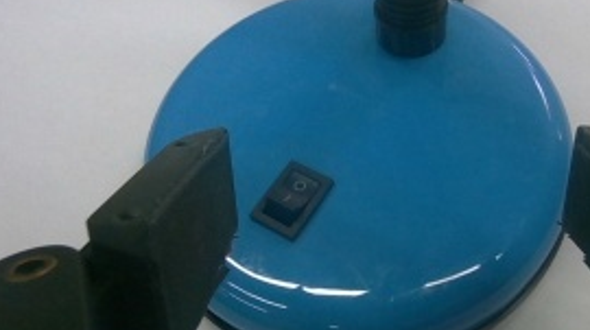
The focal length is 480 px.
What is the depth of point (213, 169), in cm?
8.7
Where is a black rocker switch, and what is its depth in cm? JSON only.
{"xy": [291, 199], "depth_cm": 13.4}
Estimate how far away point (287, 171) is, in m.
0.14
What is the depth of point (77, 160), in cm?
17.6
